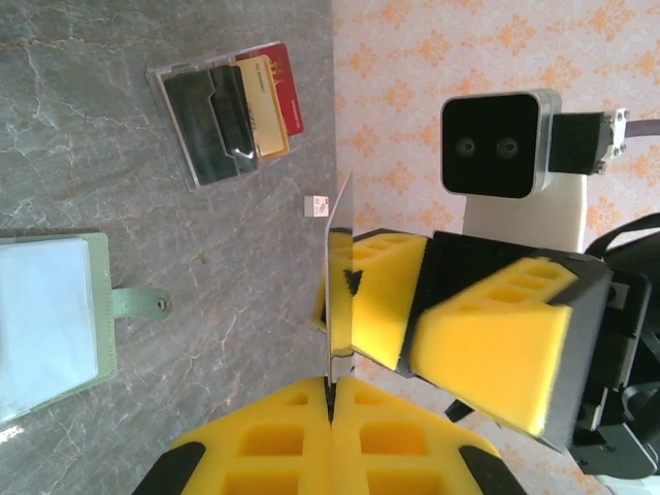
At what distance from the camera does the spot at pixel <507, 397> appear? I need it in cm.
10.2 centimeters

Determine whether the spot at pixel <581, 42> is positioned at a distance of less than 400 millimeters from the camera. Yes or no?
no

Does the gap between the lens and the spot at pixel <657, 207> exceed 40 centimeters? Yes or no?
yes

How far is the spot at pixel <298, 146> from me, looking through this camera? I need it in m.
0.567 meters

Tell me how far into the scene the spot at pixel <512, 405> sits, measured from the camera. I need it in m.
0.102 meters

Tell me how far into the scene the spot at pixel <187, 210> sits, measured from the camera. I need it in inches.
14.3 inches

